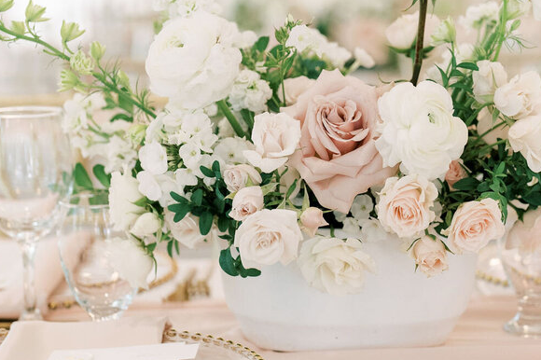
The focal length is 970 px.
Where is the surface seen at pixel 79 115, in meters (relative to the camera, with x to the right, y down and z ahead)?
(-0.19, -0.06, 0.97)

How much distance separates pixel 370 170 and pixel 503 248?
193mm

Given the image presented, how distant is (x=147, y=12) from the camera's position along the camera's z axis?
521 cm

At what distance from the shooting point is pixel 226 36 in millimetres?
794

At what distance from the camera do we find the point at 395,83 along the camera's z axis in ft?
2.60

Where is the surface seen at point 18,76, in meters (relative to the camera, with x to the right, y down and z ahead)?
(-0.88, -0.36, 3.47)

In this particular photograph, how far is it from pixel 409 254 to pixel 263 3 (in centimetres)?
344

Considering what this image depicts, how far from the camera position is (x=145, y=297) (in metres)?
1.11

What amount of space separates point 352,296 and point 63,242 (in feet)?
0.89

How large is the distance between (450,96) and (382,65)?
116 inches

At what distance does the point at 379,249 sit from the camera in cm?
83

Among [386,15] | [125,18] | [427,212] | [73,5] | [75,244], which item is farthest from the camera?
[73,5]

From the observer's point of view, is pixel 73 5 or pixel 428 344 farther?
pixel 73 5

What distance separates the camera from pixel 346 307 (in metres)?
0.85

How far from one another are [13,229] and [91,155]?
0.34 ft

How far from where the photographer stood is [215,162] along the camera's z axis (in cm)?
83

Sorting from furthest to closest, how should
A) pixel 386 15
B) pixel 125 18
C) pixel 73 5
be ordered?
pixel 73 5
pixel 125 18
pixel 386 15

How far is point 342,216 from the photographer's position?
0.81 metres

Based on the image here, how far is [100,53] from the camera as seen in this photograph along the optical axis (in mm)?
863

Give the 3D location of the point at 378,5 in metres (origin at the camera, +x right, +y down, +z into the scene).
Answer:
(0.42, -0.68, 3.74)

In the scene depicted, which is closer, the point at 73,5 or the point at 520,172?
the point at 520,172

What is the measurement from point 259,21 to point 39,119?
3.04 m
